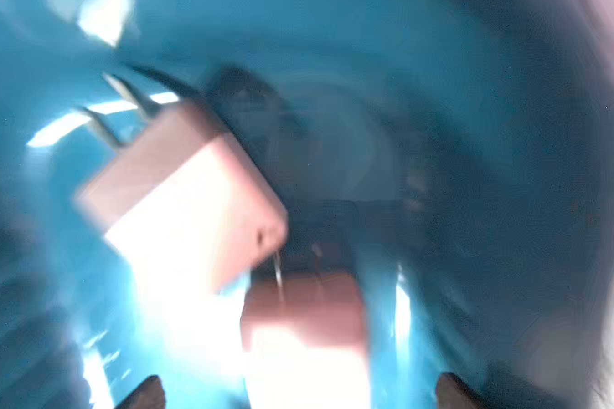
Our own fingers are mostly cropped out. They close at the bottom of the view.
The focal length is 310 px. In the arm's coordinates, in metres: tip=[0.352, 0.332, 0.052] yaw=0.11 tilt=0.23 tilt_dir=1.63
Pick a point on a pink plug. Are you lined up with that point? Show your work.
Pink plug: at (308, 353)
Going straight down, the gripper lands at: (303, 386)
Gap right in the picture ≈ 0.001 m
Gap up in the picture ≈ 0.011 m
Picture right, in the arm's axes = (cos(yaw), sin(yaw)) = (cos(0.11), sin(0.11)) = (0.994, 0.110)
Picture up, in the arm's axes = (-sin(yaw), cos(yaw)) = (-0.110, 0.994)
Move = gap right × picture right + gap up × picture up = 0.001 × (0.994, 0.110) + 0.011 × (-0.110, 0.994) = (0.000, 0.011) m
New position = tip + move = (0.352, 0.332) + (0.000, 0.011) = (0.352, 0.343) m
Length of the move = √(0.000² + 0.011²) = 0.011 m
Lined up (within 0.02 m)? 0.011 < 0.02, so yes
